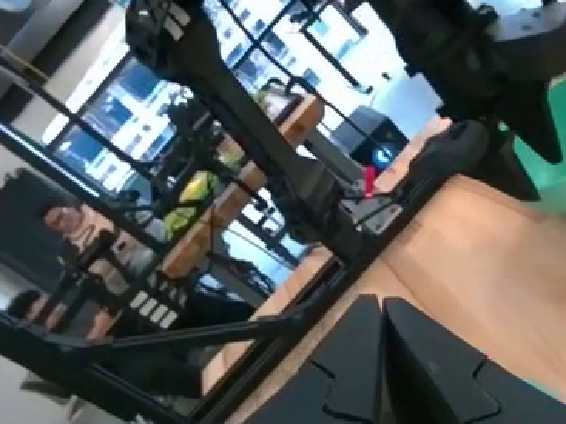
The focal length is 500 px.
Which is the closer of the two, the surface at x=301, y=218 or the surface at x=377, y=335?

surface at x=377, y=335

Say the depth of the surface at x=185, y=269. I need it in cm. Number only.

182.2

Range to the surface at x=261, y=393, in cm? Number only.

70.0

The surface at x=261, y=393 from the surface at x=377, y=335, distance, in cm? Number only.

66.2

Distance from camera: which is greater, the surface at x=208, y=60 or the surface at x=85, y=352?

surface at x=85, y=352

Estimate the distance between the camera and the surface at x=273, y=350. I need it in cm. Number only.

72.0

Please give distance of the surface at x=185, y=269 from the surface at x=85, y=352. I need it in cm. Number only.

115.3

